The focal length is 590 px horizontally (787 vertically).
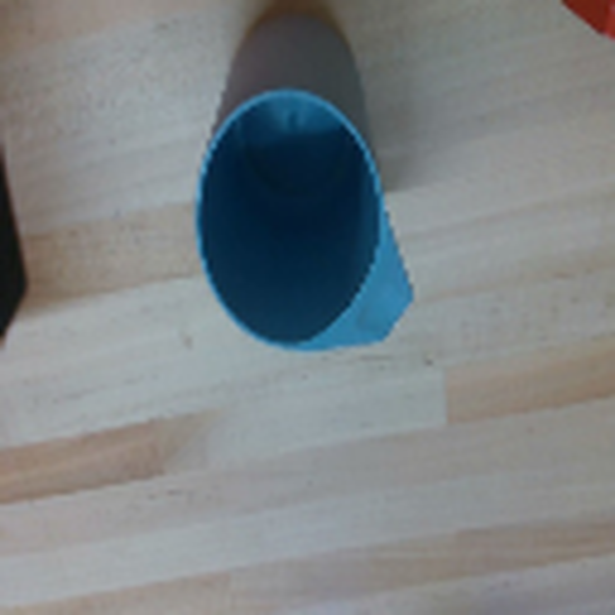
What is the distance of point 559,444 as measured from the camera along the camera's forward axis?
0.384 meters

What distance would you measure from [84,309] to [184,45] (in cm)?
13.2

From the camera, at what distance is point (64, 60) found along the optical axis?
11.96 inches

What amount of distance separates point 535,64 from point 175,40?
7.18 inches

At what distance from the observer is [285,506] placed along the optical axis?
40.2 centimetres

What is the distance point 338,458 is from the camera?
388 mm

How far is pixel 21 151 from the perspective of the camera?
0.320 metres

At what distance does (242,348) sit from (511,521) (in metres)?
0.204

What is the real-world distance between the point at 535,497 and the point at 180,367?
24.2cm

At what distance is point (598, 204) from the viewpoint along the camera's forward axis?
0.329 metres

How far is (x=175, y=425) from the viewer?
37.9 cm

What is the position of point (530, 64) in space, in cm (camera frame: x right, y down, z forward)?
(11.3, -9.2, 30.4)

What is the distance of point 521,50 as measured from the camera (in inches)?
11.87

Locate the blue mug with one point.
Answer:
(295, 223)

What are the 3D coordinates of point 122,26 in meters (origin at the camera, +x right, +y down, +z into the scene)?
(-0.093, -0.104, 0.298)
